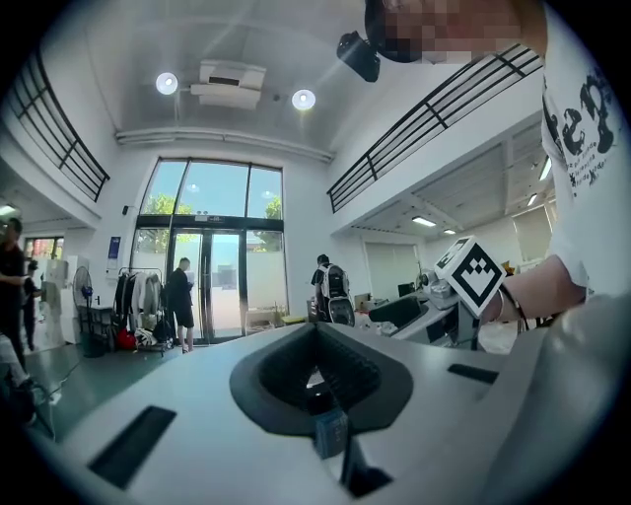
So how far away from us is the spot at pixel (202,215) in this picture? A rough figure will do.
347 cm.
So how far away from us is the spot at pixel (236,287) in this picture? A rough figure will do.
356 cm.
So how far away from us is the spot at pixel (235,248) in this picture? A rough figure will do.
376 cm.
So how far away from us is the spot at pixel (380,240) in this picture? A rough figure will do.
589 cm.
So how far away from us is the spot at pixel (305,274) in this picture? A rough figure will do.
430 cm.
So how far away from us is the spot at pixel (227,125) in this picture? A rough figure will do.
365 cm.
